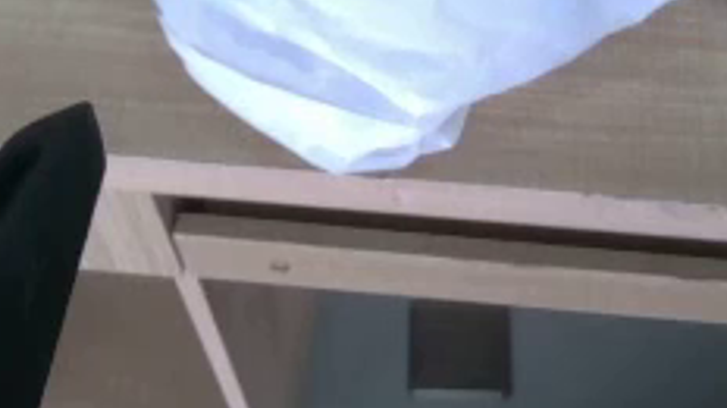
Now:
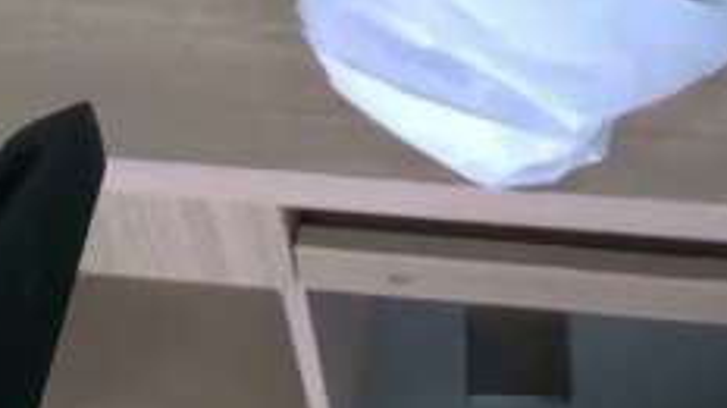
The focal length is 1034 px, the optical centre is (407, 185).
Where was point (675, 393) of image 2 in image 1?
[615, 388]
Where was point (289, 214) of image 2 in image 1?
[165, 202]
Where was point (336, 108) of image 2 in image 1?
[193, 95]
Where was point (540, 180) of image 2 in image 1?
[387, 166]
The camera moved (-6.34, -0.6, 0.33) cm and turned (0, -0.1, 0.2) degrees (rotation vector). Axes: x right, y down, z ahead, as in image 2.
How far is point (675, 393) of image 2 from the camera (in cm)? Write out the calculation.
Same point in image 1: (615, 388)
Lens distortion: small
Corrected for the turn = (615, 388) rotated by (0, 0.1, -0.2) degrees = (618, 387)
Shift in x = 618 - 675 = -57 px
Pixels from centre = 618 - 407 = 211 px
Depth = (focal length × move right - pixels from centre × move ahead) / shift = (1034 × (-6.34) - 211 × 0.33) / (-57) = (-6555.56 - 69.63) / (-57) = -6625.19 / (-57) = 116.2 cm
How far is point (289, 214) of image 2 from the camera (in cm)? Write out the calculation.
Same point in image 1: (165, 202)
Lens distortion: small
Corrected for the turn = (165, 202) rotated by (0, 0.1, -0.2) degrees = (167, 203)
Shift in x = 167 - 289 = -122 px
Pixels from centre = 167 - 407 = -240 px
Depth = (focal length × move right - pixels from centre × move ahead) / shift = (1034 × (-6.34) - (-240) × 0.33) / (-122) = (-6555.56 - (-79.2)) / (-122) = -6476.36 / (-122) = 53.1 cm
